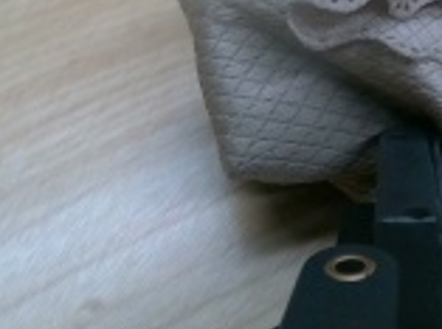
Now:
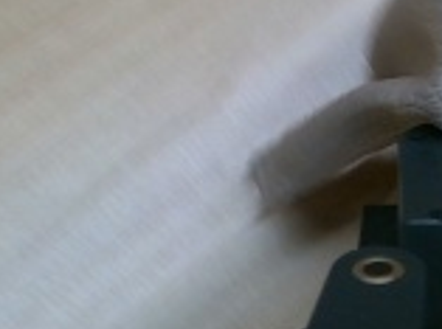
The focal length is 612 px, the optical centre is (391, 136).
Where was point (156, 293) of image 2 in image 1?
out of view
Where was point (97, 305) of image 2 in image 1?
hidden
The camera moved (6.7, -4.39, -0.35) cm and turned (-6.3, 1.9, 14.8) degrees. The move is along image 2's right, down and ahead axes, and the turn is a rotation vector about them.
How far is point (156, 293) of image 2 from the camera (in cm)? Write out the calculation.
In image 1: out of view, so can't triangulate
Depth ≈ 13.0 cm
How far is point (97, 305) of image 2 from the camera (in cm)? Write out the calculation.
In image 1: hidden, so can't triangulate
Depth ≈ 12.8 cm
